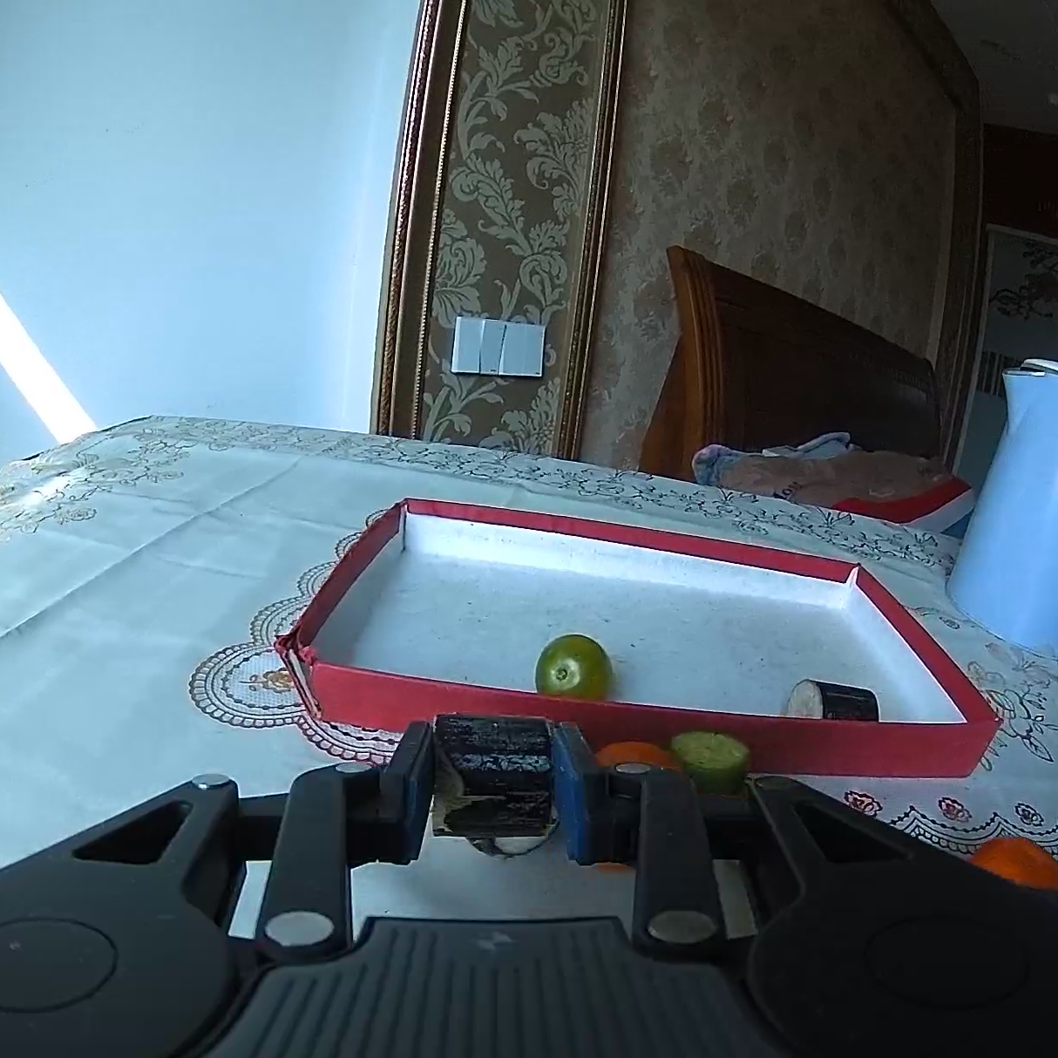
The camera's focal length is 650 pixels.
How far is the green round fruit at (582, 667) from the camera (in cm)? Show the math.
Real size ≈ 3.2 cm
Endpoints: (537, 661), (612, 671)
Size in pixels = √((612 - 537)² + (671 - 661)²) = 76 px
Depth = focal length × real size / size in pixels = 650 × 3.2 / 76 = 27.4 cm
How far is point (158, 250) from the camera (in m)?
0.731
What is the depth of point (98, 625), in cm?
29.0
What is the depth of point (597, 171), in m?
0.981
